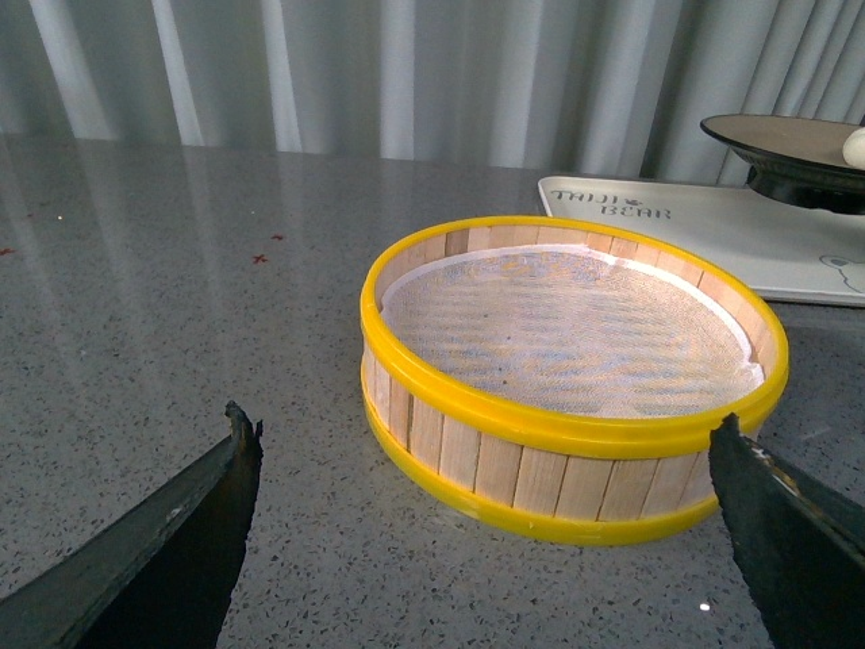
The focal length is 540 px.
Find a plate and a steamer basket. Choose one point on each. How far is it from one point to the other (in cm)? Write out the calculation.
Plate: at (800, 169), depth ~ 38.9 cm
Steamer basket: at (535, 472), depth ~ 21.6 cm
Difference across the image ~ 28.6 cm
Depth difference = 38.9 - 21.6 = 17.3 cm
Straight-line distance = sqrt(difference across the image**2 + depth difference**2) = sqrt(28.6**2 + 17.3**2) = 33.4 cm
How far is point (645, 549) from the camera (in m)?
0.23
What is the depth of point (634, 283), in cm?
36.4
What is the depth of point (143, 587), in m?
0.07
